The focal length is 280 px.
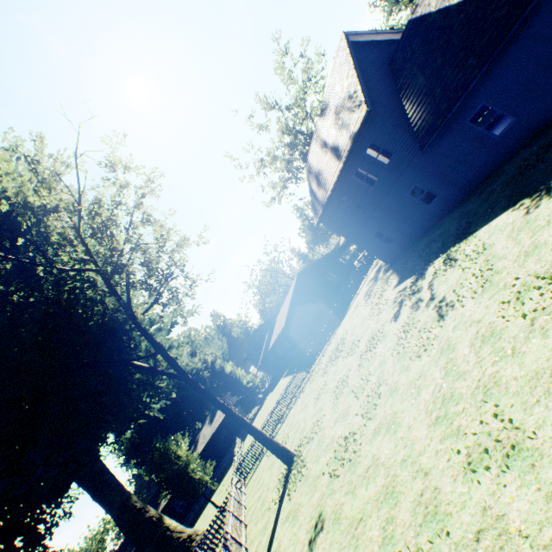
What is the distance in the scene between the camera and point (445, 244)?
1335 cm

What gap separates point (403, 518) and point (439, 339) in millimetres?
4870

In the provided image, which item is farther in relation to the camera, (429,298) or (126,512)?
(126,512)

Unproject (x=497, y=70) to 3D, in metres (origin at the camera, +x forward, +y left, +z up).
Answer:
(10.77, -8.64, 8.03)

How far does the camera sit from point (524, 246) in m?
7.50

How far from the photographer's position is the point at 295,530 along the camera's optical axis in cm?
953

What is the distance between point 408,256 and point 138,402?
18997mm

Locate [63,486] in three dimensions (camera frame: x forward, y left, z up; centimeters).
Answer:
(2398, 1848, -1833)

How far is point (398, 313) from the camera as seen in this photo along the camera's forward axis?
44.3ft

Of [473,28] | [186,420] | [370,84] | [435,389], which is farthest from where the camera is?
[186,420]

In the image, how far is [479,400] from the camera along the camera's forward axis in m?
5.68

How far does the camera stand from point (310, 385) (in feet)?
71.2

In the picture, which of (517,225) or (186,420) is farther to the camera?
(186,420)

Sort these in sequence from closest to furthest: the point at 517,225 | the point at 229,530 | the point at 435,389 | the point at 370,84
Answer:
the point at 435,389
the point at 517,225
the point at 229,530
the point at 370,84

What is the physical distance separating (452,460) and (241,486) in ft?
65.3

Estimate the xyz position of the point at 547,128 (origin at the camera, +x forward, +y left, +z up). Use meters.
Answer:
(10.81, -10.63, 5.76)

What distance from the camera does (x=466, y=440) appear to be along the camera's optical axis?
5.40 metres

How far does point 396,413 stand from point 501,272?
505 cm

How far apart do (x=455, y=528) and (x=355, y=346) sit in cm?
1220

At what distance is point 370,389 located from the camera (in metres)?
10.9

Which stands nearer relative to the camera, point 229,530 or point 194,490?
point 229,530

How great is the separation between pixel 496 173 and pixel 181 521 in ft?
166

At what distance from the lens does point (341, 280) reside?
35.5 m
